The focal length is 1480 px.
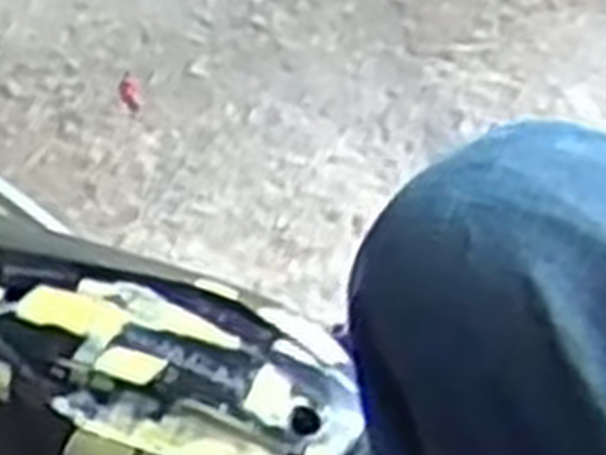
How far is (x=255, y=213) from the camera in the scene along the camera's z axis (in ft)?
3.430

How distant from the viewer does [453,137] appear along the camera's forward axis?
1136 millimetres

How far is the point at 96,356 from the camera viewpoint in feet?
2.377

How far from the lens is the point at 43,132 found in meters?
1.055

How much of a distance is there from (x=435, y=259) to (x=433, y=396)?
0.044 m

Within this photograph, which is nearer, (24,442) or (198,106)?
(24,442)

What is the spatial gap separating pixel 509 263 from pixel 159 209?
620 millimetres

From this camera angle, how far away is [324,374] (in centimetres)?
70.6

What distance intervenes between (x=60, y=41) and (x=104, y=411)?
0.488 m

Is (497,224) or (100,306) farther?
(100,306)

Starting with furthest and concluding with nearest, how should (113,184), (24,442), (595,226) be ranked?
(113,184)
(24,442)
(595,226)

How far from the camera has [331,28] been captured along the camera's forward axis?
1189mm

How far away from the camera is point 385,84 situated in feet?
3.777

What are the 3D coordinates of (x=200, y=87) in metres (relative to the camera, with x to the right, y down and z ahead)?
(-0.077, -0.104, 1.106)

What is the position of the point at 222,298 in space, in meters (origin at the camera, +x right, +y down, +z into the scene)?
(-0.041, 0.036, 0.748)

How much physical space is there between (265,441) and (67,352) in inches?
4.86

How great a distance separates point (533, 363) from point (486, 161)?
64mm

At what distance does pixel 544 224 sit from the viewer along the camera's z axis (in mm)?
436

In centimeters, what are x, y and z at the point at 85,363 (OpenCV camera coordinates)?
(-10.6, 6.6, 72.4)

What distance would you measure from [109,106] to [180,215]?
0.369 ft

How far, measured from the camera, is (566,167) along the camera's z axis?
44.7 cm

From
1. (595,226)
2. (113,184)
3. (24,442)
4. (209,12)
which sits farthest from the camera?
(209,12)

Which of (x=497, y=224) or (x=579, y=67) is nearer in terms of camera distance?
(x=497, y=224)
